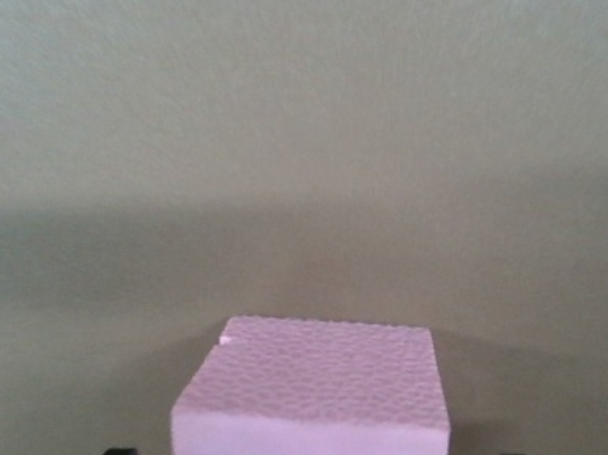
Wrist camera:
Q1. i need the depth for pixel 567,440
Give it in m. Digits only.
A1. 0.178

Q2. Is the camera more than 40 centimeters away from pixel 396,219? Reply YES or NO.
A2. NO

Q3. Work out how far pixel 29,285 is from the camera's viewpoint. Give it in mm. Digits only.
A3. 188

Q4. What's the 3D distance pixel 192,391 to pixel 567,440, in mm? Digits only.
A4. 118

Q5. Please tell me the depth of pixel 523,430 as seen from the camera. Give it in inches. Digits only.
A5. 7.1

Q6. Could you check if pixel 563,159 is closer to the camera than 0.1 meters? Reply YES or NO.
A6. NO

